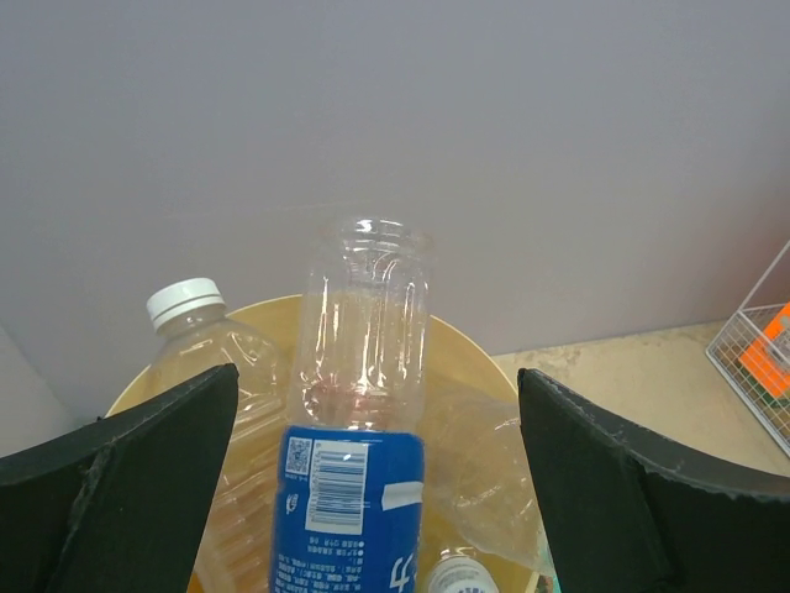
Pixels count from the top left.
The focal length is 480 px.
From the end effector fingertips to the pale tan bin at (457,358) it is 19.1 cm.
